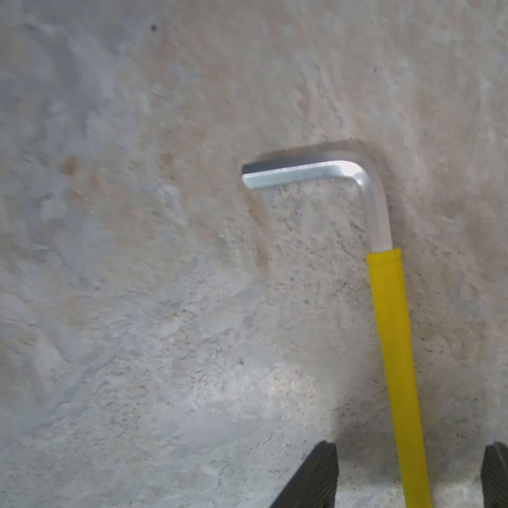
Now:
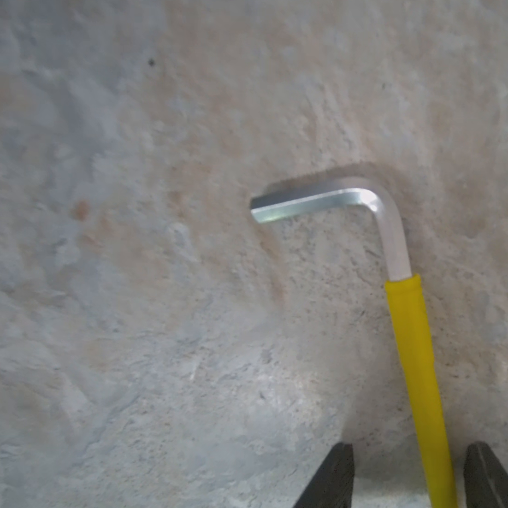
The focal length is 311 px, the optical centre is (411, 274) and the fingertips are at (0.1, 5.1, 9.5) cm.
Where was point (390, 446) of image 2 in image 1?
[364, 417]
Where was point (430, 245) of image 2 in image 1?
[412, 222]
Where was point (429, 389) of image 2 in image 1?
[405, 362]
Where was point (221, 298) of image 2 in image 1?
[206, 261]
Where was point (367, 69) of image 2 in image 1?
[360, 53]
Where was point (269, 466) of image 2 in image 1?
[244, 433]
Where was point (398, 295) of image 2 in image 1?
[379, 265]
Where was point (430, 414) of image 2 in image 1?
[405, 387]
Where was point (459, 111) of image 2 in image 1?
[443, 99]
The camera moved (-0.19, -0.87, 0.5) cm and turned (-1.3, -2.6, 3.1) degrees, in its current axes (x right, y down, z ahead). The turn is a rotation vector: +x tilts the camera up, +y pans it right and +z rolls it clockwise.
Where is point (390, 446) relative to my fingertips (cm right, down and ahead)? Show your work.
In image 1: (364, 417)
Lens distortion: small
Without the rotation = (364, 417) rotated by (1.3, 2.6, -3.1) degrees = (386, 410)
Parallax in y = 410 − 446 = -36 px
Pixels from centre = 410 − 274 = 136 px
Depth = (focal length × move down − pixels from centre × move ahead) / parallax = (311 × (-0.87) − 136 × 0.5) / (-36) = (-270.57 − 68) / (-36) = -338.57 / (-36) = 9.4 cm
Right of the camera ≈ -0.6 cm
Down from the camera ≈ 4.8 cm
Offset = (right, down, depth) − fingertips = (-0.6, 4.8, 9.4) − (0.1, 5.1, 9.5) = (-0.7, -0.3, -0.1) cm
Between the fingers? yes
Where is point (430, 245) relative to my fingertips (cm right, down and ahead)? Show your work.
In image 1: (412, 222)
Lens distortion: small, but non-square pixels can throw off triangulation
Depth ≈ 8.5 cm
Right of the camera = (x − centre x) × depth / focal length = (430 − 411) × 8.5 / 311 = 0.5 cm
Down from the camera = (y − centre y) × depth / focal length = (245 − 274) × 8.5 / 311 = -0.8 cm
Offset = (right, down, depth) − fingertips = (0.5, -0.8, 8.5) − (0.1, 5.1, 9.5) = (0.4, -5.9, -1.0) cm
Between the fingers? no
